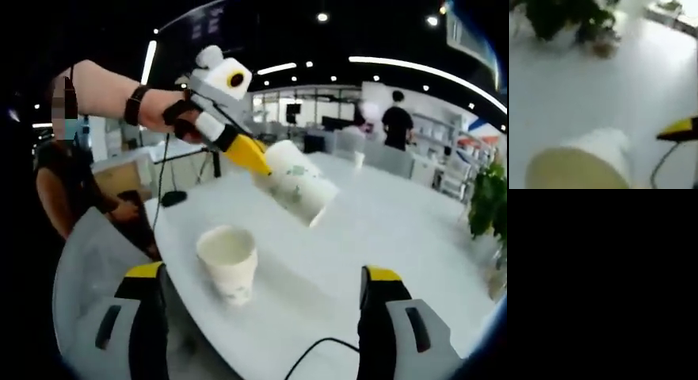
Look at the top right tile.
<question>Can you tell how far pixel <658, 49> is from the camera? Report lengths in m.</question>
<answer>1.05</answer>
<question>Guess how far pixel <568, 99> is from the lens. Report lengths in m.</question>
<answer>0.51</answer>
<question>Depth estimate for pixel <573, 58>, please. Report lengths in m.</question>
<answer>0.73</answer>
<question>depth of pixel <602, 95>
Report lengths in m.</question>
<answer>0.56</answer>
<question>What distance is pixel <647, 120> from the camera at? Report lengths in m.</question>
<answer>0.51</answer>
